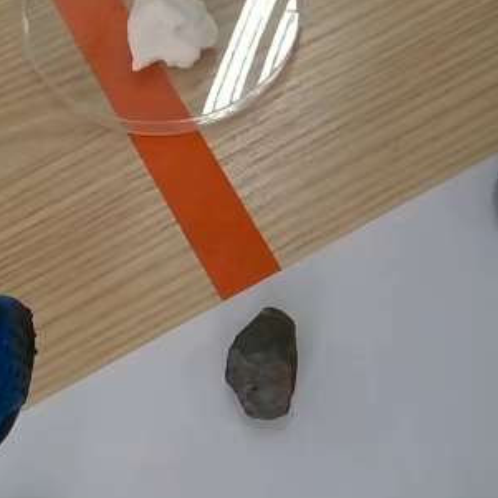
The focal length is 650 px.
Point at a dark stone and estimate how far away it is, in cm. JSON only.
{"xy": [260, 361], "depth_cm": 16.1}
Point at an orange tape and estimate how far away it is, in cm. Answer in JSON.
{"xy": [227, 244], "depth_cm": 19.5}
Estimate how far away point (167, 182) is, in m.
0.199
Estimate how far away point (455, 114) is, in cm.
20.4
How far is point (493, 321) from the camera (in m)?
0.189
